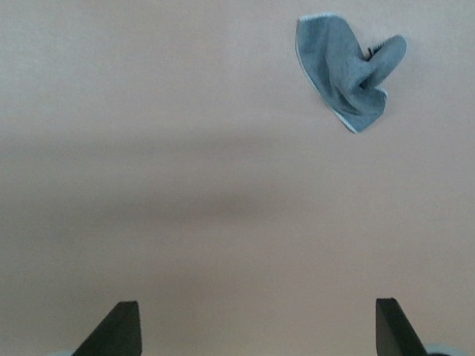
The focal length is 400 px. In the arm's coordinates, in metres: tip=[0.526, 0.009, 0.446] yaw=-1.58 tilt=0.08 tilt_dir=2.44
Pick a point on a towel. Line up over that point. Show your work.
Towel: pixel (346, 76)
Going straight down, the gripper lands at: (290, 145)
Gap right in the image ~ 0.074 m
Gap up in the image ~ 0.099 m
Image right, in the arm's axes = (cos(yaw), sin(yaw)) = (cos(-1.58), sin(-1.58)) = (-0.009, -1.000)
Image up, in the arm's axes = (-sin(yaw), cos(yaw)) = (1.000, -0.009)
Move = gap right * image right + gap up * image up = 0.074 * (-0.009, -1.000) + 0.099 * (1.000, -0.009) = (0.098, -0.075) m
Goal = tip + move = (0.526, 0.009) + (0.098, -0.075) = (0.624, -0.066) m
Length of the move = sqrt(0.098**2 + (-0.075)**2) = 0.123 m
Lined up before the move (within 0.02 m)? 0.123 >= 0.02, so no
